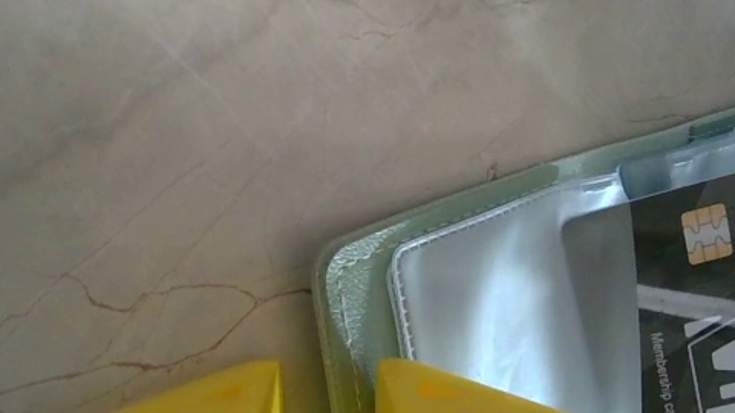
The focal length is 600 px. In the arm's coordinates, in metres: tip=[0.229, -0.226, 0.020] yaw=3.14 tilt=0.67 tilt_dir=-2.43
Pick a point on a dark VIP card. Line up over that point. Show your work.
Dark VIP card: pixel (728, 247)
Spot straight below the gripper: (315, 382)
Error right in the picture ~ 0.080 m
Error up in the picture ~ 0.017 m
Picture right, in the arm's axes = (cos(yaw), sin(yaw)) = (cos(3.14), sin(3.14)) = (-1.000, 0.002)
Picture up, in the arm's axes = (-sin(yaw), cos(yaw)) = (-0.002, -1.000)
Move = error right * picture right + error up * picture up = 0.080 * (-1.000, 0.002) + 0.017 * (-0.002, -1.000) = (-0.080, -0.017) m
Goal = tip + move = (0.229, -0.226) + (-0.080, -0.017) = (0.149, -0.243) m
Length of the move = sqrt((-0.080)**2 + (-0.017)**2) = 0.082 m
Lined up before moving (within 0.02 m)? 0.082 >= 0.02, so no
